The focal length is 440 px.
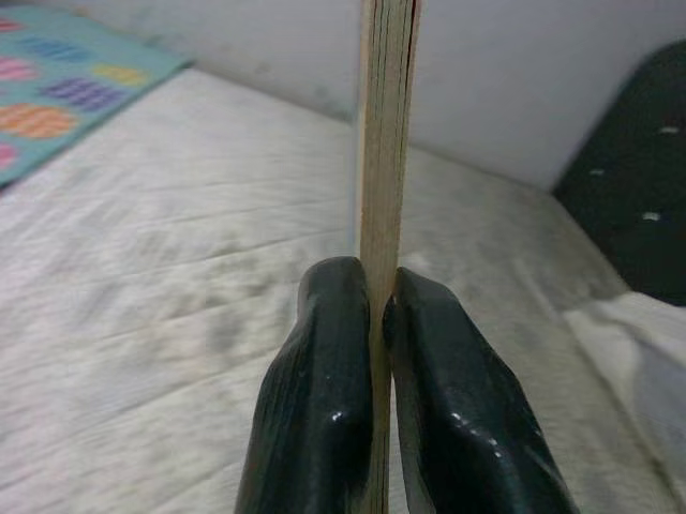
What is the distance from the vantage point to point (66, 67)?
959 millimetres

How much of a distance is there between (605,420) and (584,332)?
16.0cm

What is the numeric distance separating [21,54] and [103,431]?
0.930 m

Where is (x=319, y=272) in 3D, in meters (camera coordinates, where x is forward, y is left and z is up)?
(0.086, 0.005, -0.003)

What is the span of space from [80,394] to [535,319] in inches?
29.44

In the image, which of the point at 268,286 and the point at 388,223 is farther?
the point at 268,286

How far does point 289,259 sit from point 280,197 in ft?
0.628

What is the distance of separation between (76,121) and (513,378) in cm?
95.5

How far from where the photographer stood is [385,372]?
9.8 centimetres

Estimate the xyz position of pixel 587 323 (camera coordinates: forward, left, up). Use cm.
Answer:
(78.8, -43.8, -12.2)

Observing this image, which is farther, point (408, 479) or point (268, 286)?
point (268, 286)

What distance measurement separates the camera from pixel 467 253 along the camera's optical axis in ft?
3.093

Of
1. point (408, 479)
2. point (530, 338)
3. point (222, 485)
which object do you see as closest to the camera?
point (408, 479)

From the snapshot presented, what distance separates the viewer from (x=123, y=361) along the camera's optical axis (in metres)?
0.470

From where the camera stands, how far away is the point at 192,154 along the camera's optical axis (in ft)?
2.842

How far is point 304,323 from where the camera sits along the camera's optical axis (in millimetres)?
72

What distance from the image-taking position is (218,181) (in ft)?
2.696

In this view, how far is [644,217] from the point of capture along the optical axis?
42.70 inches

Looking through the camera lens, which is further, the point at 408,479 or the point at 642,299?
the point at 642,299

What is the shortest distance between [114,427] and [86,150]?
1.773 ft

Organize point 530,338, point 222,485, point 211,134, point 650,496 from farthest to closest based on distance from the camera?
1. point 211,134
2. point 530,338
3. point 650,496
4. point 222,485

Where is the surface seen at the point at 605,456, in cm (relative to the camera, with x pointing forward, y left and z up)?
(62.0, -36.9, -28.6)

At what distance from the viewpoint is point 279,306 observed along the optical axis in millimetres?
616
